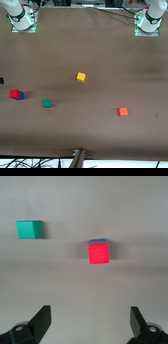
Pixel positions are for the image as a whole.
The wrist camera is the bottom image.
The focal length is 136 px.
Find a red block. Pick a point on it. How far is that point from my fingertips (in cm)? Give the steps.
Where the fingertips would meet: at (91, 309), depth ≈ 16.4 cm
Red block: at (98, 253), depth ≈ 34.0 cm
Forward = object depth - fingertip depth = 34.0 - 16.4 = 17.6 cm
Right of the fingertips ≈ 0.5 cm
Down from the fingertips ≈ -7.6 cm
Distance = √(forward² + right² + down²) = √(17.6² + 0.5² + (-7.6)²) = 19.2 cm
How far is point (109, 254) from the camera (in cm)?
43.2
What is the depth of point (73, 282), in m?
0.47
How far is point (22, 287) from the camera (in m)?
0.48
